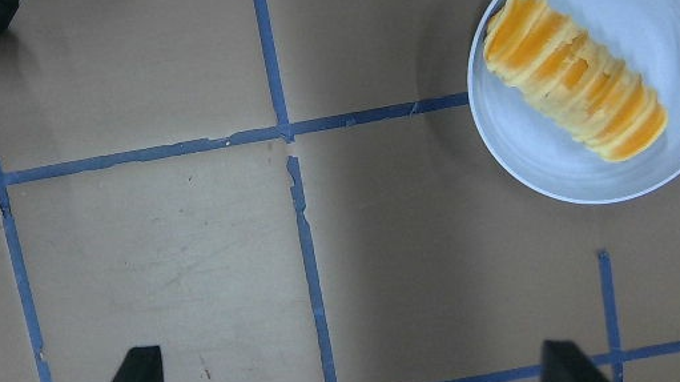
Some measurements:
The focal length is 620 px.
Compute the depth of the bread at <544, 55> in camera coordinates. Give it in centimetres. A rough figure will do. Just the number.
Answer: 44
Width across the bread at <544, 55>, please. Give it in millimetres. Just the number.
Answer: 64
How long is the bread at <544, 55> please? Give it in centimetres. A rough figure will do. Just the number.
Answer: 15
